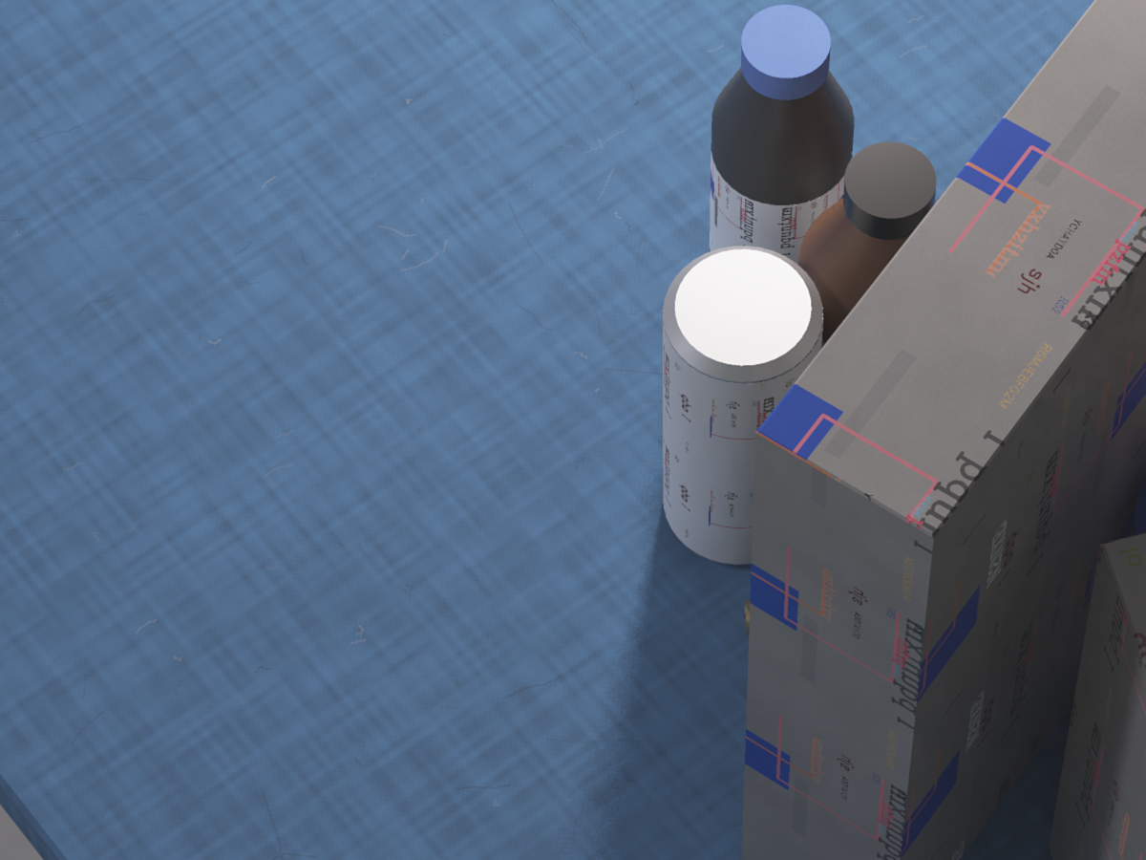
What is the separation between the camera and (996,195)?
4.370 ft

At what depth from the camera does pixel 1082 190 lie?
1.332 meters

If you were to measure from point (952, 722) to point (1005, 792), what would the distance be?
13.7cm

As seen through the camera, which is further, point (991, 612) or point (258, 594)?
point (258, 594)

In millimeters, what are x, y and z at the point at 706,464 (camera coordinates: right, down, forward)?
(45, 12, 1545)

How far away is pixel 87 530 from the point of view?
1617mm

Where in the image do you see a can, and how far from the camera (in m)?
(728,386), 1.495 m

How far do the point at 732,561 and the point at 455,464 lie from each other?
4.25 inches

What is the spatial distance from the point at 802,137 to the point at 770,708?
0.219m

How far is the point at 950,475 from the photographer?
1.285 meters

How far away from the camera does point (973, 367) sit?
1303 millimetres

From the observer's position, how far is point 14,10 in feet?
5.681

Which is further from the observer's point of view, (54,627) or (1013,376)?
(54,627)

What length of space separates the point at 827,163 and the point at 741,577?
0.153m

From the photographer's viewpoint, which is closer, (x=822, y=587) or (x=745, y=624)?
(x=822, y=587)

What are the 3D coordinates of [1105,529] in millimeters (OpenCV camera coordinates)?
(172, 32, 1471)

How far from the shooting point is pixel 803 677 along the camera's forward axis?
1.400m

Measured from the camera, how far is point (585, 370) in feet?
5.402
